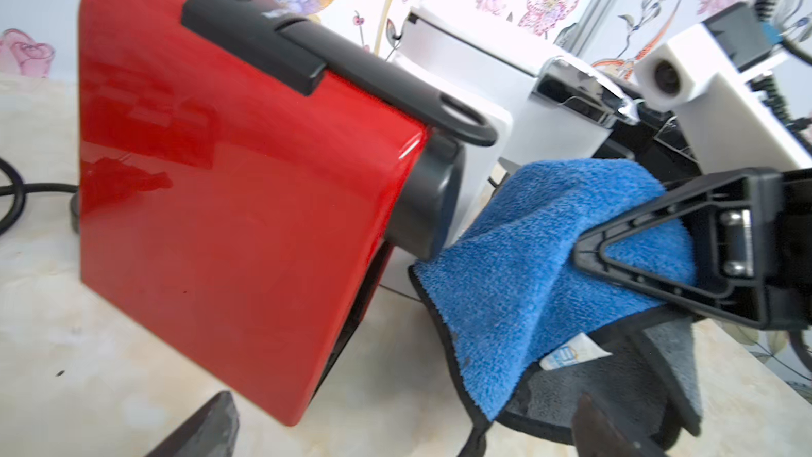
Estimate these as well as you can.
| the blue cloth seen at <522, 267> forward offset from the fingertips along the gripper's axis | 0.072 metres. |
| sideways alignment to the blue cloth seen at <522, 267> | Right 0.054 metres. |
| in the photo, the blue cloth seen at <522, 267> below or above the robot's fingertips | Above. |
